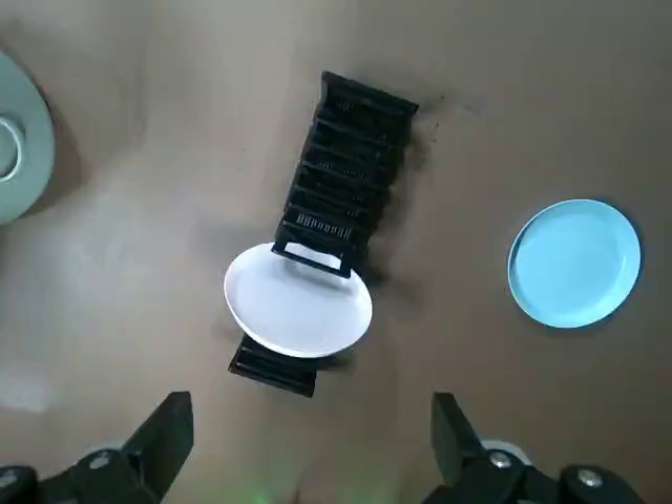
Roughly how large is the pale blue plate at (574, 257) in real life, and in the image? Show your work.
Real size ≈ 18.3 cm
Opposite edges: (508, 263), (639, 263)
Apparent size = 639 − 508 = 131 px
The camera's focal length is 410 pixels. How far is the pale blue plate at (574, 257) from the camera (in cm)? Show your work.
Distance from the camera = focal length × real size ÷ apparent size = 410 × 18.3 ÷ 131 = 57.3 cm
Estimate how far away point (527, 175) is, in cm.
56.1
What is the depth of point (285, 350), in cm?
43.7
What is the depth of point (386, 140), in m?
0.53
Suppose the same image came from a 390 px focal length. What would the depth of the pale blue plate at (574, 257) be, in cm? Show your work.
Distance from the camera = focal length × real size ÷ apparent size = 390 × 18.3 ÷ 131 = 54.5 cm
